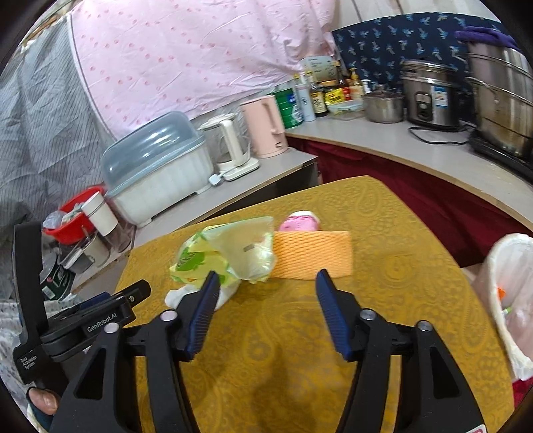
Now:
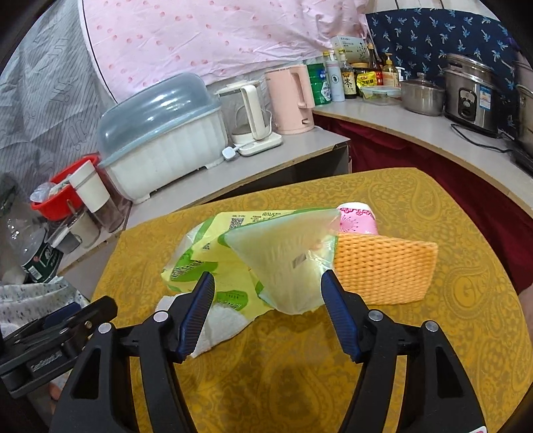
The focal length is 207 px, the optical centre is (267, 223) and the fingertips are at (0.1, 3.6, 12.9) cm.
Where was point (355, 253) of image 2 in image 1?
[290, 244]
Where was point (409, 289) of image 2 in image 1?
[335, 266]
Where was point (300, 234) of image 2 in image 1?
[246, 233]
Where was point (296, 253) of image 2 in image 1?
[245, 244]
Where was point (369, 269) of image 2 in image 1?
[301, 253]
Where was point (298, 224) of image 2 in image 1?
[242, 227]
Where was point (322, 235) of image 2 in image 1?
[263, 233]
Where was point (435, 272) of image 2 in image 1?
[366, 254]
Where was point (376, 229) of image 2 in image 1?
[315, 228]
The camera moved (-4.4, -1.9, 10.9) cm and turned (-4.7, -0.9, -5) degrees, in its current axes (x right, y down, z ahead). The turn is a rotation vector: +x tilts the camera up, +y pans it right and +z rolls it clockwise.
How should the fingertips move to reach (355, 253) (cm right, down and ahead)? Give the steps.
In image 1: (290, 244)
Lens distortion: too large to triangulate
Estimated depth ≈ 17.2 cm
Right of the camera ≈ 7.8 cm
Down from the camera ≈ 2.7 cm
From the fingertips = (right, down, depth) − fingertips = (7.8, 2.7, 17.2) − (0.1, 3.6, 12.9) = (7.7, -0.9, 4.3) cm
Is that point where the fingertips would close? no
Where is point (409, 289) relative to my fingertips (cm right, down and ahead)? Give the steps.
In image 1: (335, 266)
Lens distortion: too large to triangulate
Estimated depth ≈ 15.5 cm
Right of the camera ≈ 13.5 cm
Down from the camera ≈ 6.3 cm
From the fingertips = (right, down, depth) − fingertips = (13.5, 6.3, 15.5) − (0.1, 3.6, 12.9) = (13.4, 2.7, 2.6) cm
Is that point where the fingertips would close? no
